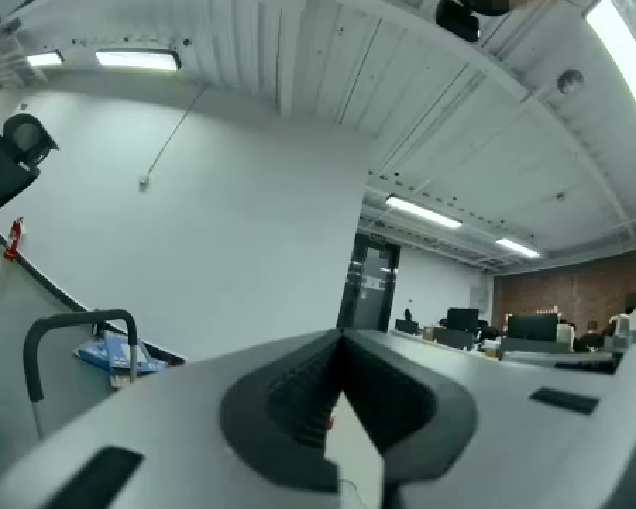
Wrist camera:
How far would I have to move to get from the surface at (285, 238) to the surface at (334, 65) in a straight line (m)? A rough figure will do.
1.49 m
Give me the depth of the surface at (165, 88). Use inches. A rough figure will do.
65 in
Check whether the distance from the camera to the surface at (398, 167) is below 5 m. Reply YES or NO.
YES
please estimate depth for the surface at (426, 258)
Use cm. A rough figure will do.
446 cm
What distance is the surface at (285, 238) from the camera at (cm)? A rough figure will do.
167 cm
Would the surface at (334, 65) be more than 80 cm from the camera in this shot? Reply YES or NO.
YES
